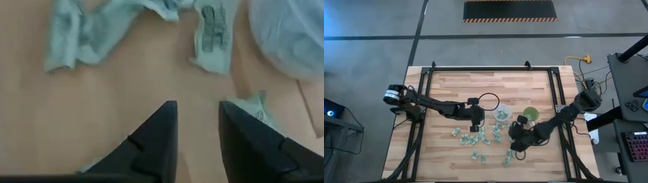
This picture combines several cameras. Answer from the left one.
distance camera pixel (x=248, y=120)
Report lengths in cm. No need to be exact.
Answer: The distance from the camera to pixel (x=248, y=120) comes out to 9 cm.
Compute the depth of pixel (x=90, y=59) in camera coordinates. Report lengths in cm. No need to be exact.
Answer: The estimated depth of pixel (x=90, y=59) from the camera is 17 cm.
Find the distance between the sachet at (x=255, y=106) and the camera. Report lengths in cm. No need to be exact.
Answer: Measured from the camera, the sachet at (x=255, y=106) is 17 cm away.
From where this photo was taken, how far away is pixel (x=63, y=33)? Report lengths in cm. No need to be exact.
Answer: Judging by eye, pixel (x=63, y=33) is 16 cm from the camera.
What is the depth value of pixel (x=109, y=53)? Report lengths in cm. No need to be exact.
Answer: The camera sees pixel (x=109, y=53) at a depth of 17 cm.
What's the depth to pixel (x=77, y=68)? Report lengths in cm. No need to be exact.
Answer: The depth of pixel (x=77, y=68) is 17 cm.
